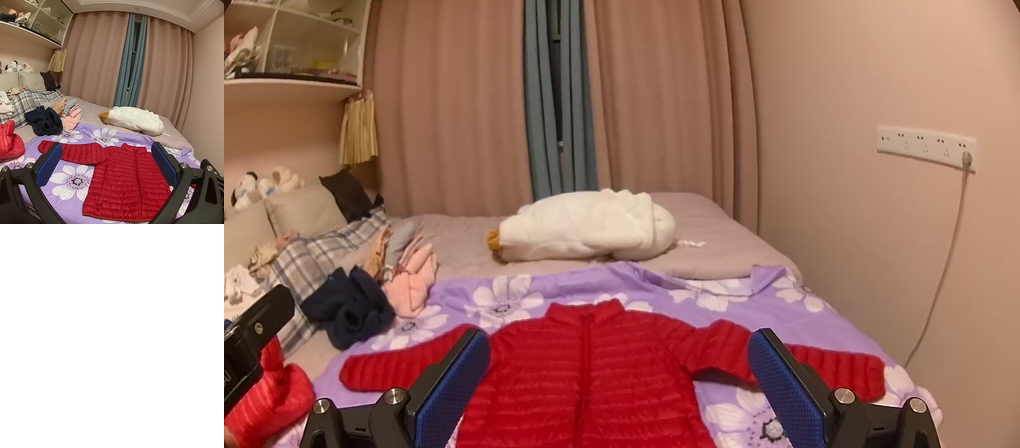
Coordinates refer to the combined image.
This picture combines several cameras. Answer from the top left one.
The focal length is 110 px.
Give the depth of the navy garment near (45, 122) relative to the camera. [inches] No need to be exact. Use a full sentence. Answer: Seen from the camera, the navy garment near (45, 122) lies at a depth of 26 in.
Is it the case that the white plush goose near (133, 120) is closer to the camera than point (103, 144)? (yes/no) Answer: No
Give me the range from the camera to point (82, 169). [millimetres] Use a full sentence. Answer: Point (82, 169) has a depth from the camera of 466 mm.
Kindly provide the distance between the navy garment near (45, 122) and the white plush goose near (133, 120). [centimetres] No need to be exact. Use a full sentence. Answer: The 3D distance between the navy garment near (45, 122) and the white plush goose near (133, 120) comes to 70 cm.
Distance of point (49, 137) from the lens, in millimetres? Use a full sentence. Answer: The distance from the camera to point (49, 137) is 661 mm.
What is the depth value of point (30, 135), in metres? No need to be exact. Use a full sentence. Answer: The z-distance from the camera to point (30, 135) is 0.60 m.
